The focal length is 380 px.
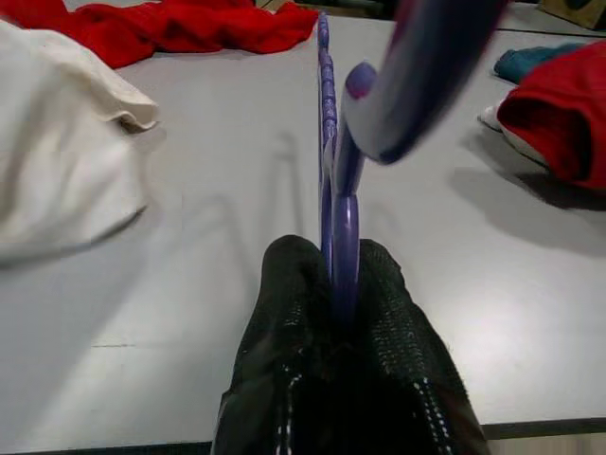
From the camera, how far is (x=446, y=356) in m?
0.06

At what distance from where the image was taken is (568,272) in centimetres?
23.7

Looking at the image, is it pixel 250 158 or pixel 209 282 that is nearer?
pixel 209 282

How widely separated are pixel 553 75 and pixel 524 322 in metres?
0.20

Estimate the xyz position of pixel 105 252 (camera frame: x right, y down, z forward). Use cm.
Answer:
(-10.5, 1.4, 20.8)

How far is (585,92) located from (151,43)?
0.42 meters

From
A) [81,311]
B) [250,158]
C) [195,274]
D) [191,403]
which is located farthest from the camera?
[250,158]

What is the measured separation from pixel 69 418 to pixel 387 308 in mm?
140

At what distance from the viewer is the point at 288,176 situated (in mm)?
282

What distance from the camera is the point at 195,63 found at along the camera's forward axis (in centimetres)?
44.0

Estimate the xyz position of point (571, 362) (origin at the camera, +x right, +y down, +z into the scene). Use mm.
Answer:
(128, 65, 185)

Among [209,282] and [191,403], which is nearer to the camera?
[191,403]

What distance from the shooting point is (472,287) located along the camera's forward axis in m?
0.22

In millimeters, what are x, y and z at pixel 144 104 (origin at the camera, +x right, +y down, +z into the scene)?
(-122, -93, 301)

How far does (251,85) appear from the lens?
408 mm

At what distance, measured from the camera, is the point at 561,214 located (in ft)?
0.94

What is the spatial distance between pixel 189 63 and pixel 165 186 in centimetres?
24.2

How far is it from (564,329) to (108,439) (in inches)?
8.47

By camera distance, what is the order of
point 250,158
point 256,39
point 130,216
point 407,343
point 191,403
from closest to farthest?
point 407,343 < point 191,403 < point 130,216 < point 250,158 < point 256,39

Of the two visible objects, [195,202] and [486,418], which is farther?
[195,202]

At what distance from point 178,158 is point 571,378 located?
267 millimetres

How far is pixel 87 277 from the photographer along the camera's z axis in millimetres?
195

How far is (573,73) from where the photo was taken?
0.29m
